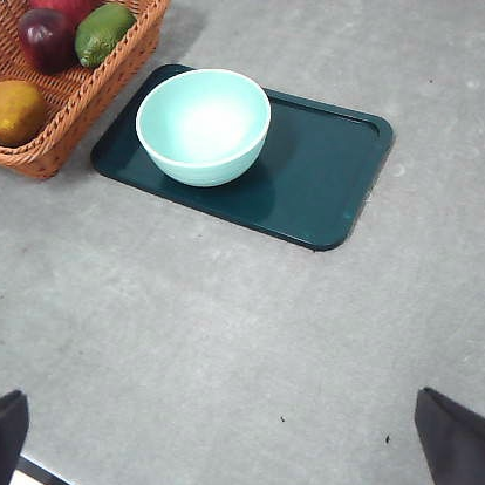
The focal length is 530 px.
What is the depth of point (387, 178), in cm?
48.9
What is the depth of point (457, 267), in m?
0.436
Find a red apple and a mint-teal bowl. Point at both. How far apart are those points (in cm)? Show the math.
Red apple: at (46, 29), depth: about 54.7 cm
Mint-teal bowl: at (203, 123), depth: about 51.6 cm
Offset in the image plane: about 19.4 cm
Depth offset = 54.7 - 51.6 = 3.1 cm
Total distance = sqrt(offset in the image plane^2 + depth offset^2) = sqrt(19.4^2 + 3.1^2) = 19.6 cm
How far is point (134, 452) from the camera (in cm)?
38.6
